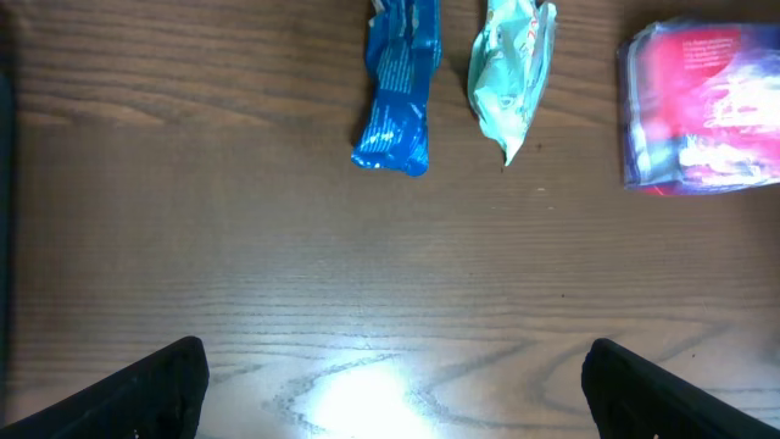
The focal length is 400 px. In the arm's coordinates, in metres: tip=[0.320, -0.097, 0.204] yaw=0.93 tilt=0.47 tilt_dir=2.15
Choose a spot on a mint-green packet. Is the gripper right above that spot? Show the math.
Mint-green packet: at (516, 38)
Where the gripper would land: (344, 259)
Error right in the image ≈ 0.119 m
Error up in the image ≈ 0.161 m
Image right, in the arm's axes = (cos(yaw), sin(yaw)) = (cos(0.93), sin(0.93)) = (0.598, 0.802)
Image up, in the arm's axes = (-sin(yaw), cos(yaw)) = (-0.802, 0.598)
Move = error right × image right + error up × image up = 0.119 × (0.598, 0.802) + 0.161 × (-0.802, 0.598) = (-0.058, 0.192) m
Goal = tip + move = (0.320, -0.097) + (-0.058, 0.192) = (0.262, 0.095) m
Distance to move = √((-0.058)² + 0.192²) = 0.201 m
Lined up (within 0.02 m)? 0.201 ≥ 0.02, so no
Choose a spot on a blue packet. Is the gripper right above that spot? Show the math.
Blue packet: at (405, 28)
Where the gripper would land: (344, 259)
Error right in the image ≈ 0.040 m
Error up in the image ≈ 0.167 m
Image right, in the arm's axes = (cos(yaw), sin(yaw)) = (cos(0.93), sin(0.93)) = (0.598, 0.802)
Image up, in the arm's axes = (-sin(yaw), cos(yaw)) = (-0.802, 0.598)
Move = error right × image right + error up × image up = 0.040 × (0.598, 0.802) + 0.167 × (-0.802, 0.598) = (-0.110, 0.132) m
Goal = tip + move = (0.320, -0.097) + (-0.110, 0.132) = (0.210, 0.035) m
Distance to move = √((-0.110)² + 0.132²) = 0.172 m
Lined up (within 0.02 m)? 0.172 ≥ 0.02, so no
